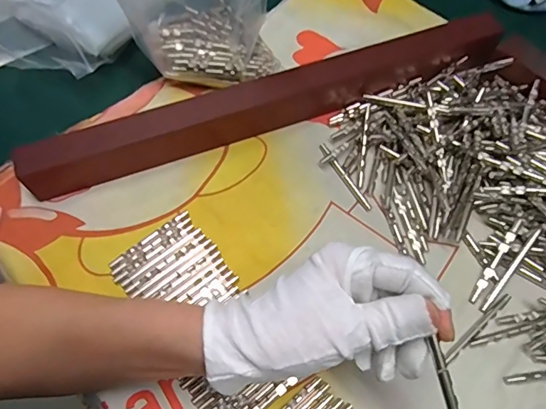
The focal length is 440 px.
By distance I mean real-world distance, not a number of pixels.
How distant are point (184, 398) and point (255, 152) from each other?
19.3cm

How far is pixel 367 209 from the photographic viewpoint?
1.114 feet

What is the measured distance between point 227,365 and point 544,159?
0.276 metres

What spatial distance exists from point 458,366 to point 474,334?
25 mm

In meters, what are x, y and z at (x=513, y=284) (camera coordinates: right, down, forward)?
(0.170, 0.057, 0.308)

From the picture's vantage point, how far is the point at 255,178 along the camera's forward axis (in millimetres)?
350

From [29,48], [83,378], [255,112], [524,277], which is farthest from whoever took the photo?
[29,48]

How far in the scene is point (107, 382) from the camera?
256 millimetres

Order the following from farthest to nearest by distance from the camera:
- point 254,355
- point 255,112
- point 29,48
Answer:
1. point 29,48
2. point 255,112
3. point 254,355

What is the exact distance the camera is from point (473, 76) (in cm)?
37.6

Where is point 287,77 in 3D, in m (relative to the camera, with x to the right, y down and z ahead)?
(0.011, -0.101, 0.354)

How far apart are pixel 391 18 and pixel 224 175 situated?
0.784ft

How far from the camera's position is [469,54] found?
0.385 metres

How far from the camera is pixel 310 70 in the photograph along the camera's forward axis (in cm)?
35.7

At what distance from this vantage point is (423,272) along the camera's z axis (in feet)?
0.704

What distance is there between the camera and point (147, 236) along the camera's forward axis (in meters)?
0.324

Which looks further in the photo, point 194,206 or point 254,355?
point 194,206

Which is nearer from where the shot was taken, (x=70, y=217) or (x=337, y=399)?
(x=337, y=399)

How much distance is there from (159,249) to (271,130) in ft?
0.451

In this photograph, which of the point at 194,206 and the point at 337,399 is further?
the point at 194,206

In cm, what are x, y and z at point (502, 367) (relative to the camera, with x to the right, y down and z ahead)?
(15.1, 10.7, 28.4)

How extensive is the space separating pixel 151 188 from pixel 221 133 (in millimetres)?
71

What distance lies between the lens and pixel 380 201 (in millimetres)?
341
